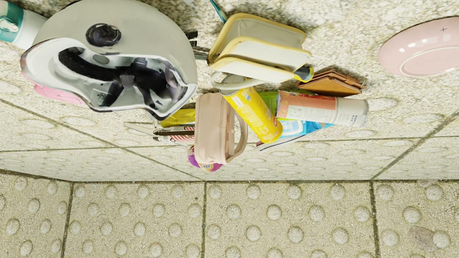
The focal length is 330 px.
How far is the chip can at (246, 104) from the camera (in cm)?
81.5
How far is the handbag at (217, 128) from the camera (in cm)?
94.1
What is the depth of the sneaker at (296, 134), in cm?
107.1
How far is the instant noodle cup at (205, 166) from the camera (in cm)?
112.2
